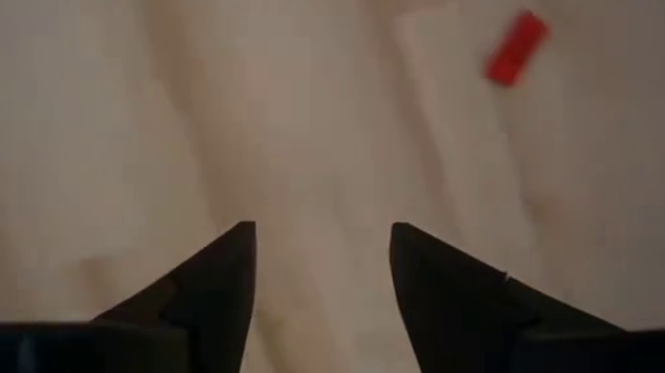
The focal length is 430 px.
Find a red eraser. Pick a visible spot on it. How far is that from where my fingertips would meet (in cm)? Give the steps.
Where the fingertips would meet: pixel (332, 246), depth ≈ 11.0 cm
Red eraser: pixel (528, 32), depth ≈ 27.1 cm
Ahead = object depth − fingertip depth = 27.1 − 11.0 = 16.1 cm
Right of the fingertips ≈ 14.1 cm
Down from the fingertips ≈ -10.9 cm
Straight-line distance = √(ahead² + right² + down²) = √(16.1² + 14.1² + (-10.9)²) = 24.0 cm
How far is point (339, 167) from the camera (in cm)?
26.1
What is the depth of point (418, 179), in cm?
26.7
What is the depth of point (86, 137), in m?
0.24
